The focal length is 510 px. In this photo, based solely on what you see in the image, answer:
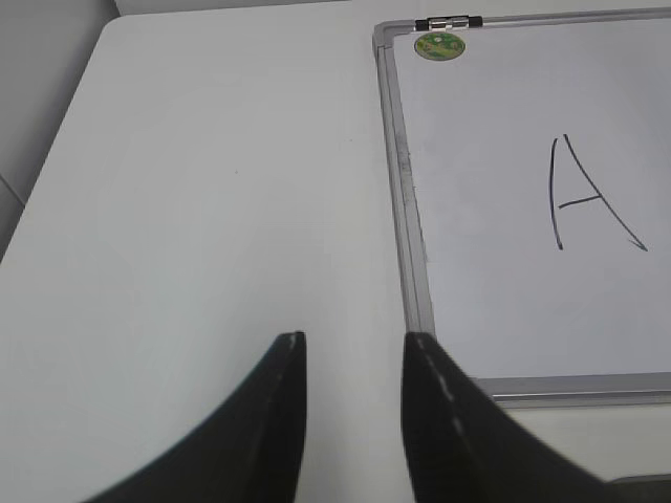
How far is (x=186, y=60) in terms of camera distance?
0.591m

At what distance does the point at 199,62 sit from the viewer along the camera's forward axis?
1.922 ft

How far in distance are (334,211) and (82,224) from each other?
21.6 centimetres

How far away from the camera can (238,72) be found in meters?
0.568

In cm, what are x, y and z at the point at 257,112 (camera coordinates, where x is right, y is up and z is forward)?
(-7.9, 12.3, 52.3)

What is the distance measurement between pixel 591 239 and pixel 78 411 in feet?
1.263

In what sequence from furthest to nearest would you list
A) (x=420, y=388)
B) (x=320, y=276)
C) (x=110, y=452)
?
1. (x=320, y=276)
2. (x=110, y=452)
3. (x=420, y=388)

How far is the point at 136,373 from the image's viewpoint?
13.96 inches

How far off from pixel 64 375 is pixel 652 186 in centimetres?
47.1

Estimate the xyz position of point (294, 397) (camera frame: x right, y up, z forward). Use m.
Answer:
(-0.008, -0.032, 0.102)

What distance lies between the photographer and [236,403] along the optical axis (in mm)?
87

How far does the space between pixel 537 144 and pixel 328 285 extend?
9.21 inches

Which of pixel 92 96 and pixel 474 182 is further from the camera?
pixel 92 96

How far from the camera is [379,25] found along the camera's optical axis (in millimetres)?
602

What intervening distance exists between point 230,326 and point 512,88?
35.9cm

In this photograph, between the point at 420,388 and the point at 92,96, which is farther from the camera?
the point at 92,96

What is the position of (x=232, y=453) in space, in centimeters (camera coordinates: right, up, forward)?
(-1.4, -3.1, 7.3)

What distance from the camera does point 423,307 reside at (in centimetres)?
36.9

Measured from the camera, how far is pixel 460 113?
49.8 centimetres

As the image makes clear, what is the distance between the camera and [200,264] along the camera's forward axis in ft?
1.341

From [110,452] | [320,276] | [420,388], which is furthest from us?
[320,276]

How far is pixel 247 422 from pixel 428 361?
1.50 inches
